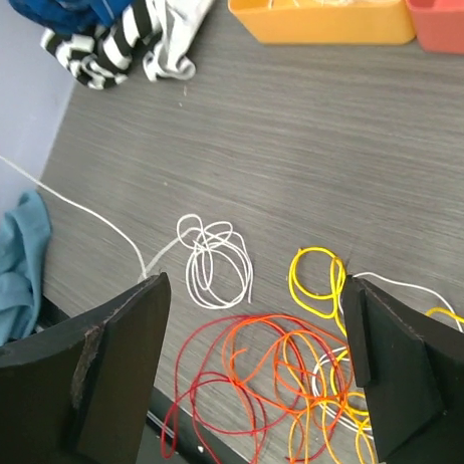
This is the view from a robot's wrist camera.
- the yellow bin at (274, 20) side relative to gripper (left/right): right
